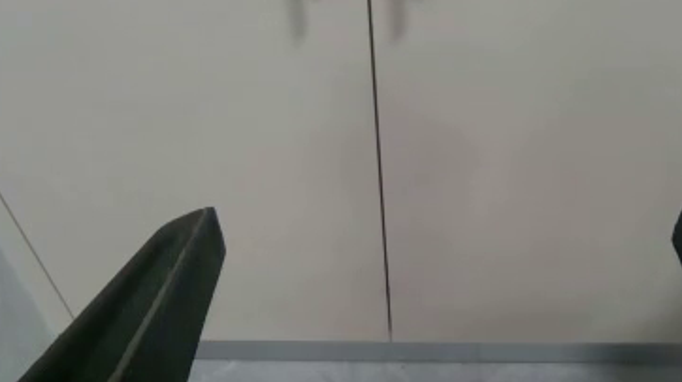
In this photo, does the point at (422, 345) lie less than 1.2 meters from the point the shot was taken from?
Yep

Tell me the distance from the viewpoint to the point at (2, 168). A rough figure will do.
Approx. 0.68 meters

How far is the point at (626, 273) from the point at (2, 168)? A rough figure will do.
Approx. 0.70 meters

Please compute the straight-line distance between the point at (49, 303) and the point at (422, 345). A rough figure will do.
Approx. 0.50 meters

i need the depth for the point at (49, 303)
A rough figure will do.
Approx. 0.81 meters

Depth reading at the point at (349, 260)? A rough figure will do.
Approx. 0.72 meters

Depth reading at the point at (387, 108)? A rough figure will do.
Approx. 0.59 meters

